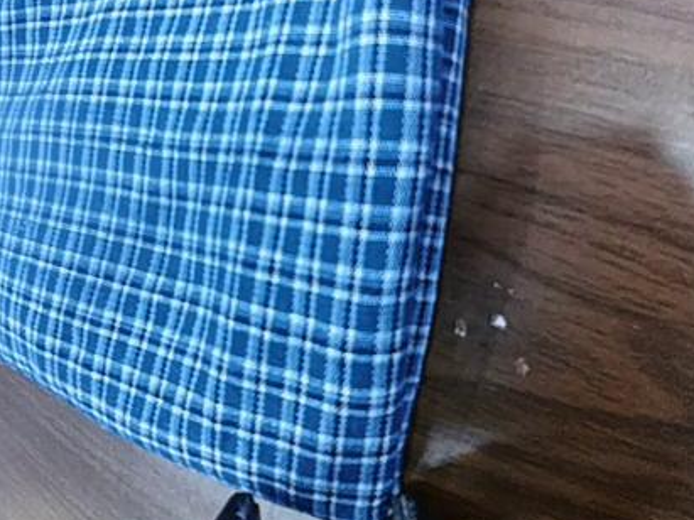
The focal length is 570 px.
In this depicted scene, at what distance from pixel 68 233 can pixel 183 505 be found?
6.9cm

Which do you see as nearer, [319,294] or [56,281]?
[319,294]

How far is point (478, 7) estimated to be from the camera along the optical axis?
0.296 feet

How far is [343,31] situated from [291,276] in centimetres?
3.9

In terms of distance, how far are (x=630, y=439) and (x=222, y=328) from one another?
0.232 feet

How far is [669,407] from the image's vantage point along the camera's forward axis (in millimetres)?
77

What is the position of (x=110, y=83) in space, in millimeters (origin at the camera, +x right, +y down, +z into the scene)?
(-48, -36, 106)

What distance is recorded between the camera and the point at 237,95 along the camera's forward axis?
0.10 m

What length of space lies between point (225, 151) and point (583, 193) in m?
0.06

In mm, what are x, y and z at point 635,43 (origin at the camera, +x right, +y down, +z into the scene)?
(46, -33, 78)

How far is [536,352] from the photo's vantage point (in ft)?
0.29

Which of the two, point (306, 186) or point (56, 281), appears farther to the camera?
point (56, 281)

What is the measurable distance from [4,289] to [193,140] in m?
0.06

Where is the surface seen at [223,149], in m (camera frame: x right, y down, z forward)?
(-0.021, -0.019, 0.096)

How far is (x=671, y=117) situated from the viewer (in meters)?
0.08

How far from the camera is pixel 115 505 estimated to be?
0.14 meters

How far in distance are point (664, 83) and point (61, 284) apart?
120 millimetres

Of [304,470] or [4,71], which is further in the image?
[4,71]

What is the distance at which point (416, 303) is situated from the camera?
0.295 ft

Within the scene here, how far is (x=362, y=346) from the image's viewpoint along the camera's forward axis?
8.8 centimetres

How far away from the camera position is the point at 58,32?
0.371 ft
